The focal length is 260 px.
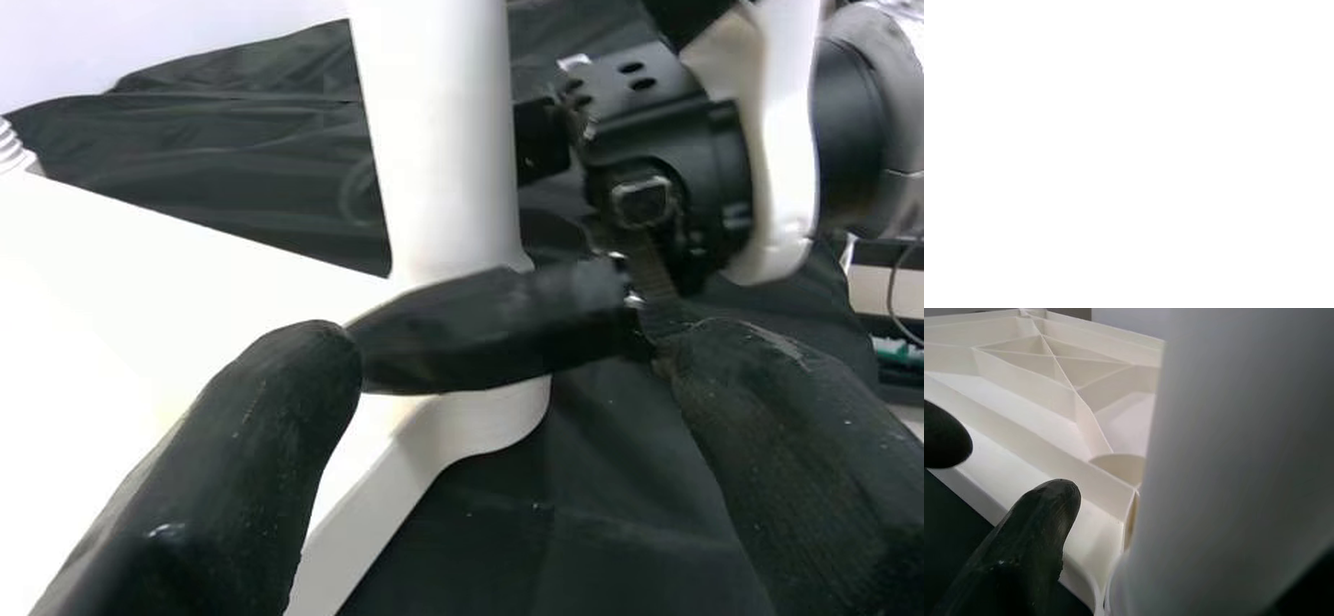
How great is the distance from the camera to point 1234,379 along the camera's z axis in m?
0.077

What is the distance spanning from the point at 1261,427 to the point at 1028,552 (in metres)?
0.066

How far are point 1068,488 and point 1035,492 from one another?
0.048ft

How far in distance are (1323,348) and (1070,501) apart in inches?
3.84

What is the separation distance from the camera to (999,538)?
2.41 inches

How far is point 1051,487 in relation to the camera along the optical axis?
85 mm

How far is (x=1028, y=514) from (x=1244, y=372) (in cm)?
7.2

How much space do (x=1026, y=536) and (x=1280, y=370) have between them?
0.077 meters

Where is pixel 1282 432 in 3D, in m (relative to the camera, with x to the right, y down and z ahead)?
(0.044, -0.007, 0.074)

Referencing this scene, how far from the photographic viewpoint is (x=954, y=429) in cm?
8.5

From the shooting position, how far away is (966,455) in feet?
0.279

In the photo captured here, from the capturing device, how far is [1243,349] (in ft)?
0.250

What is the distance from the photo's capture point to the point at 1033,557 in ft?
0.198

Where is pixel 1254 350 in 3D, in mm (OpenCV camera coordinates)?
(36, -31, 73)

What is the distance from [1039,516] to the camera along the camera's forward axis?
0.069 m

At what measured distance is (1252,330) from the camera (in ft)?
0.250

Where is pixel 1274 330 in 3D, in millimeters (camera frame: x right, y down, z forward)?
(40, -36, 72)

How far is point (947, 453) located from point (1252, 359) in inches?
3.81
